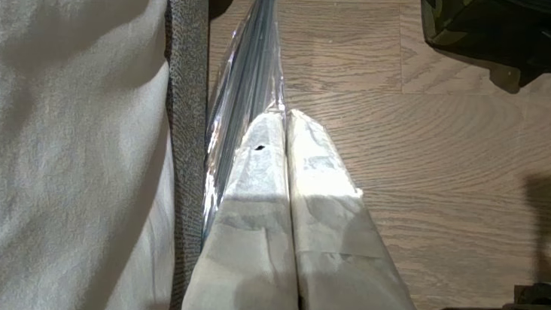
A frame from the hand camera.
Query: Can you tell how far the point at (x=53, y=158) is from the camera?
Result: 16.2 centimeters
Query: Can you tell how far the point at (x=541, y=68) is from the camera?
Result: 68.3 centimeters
Query: Can you tell how far the point at (x=394, y=141) is from the camera?
Result: 68.0 centimeters
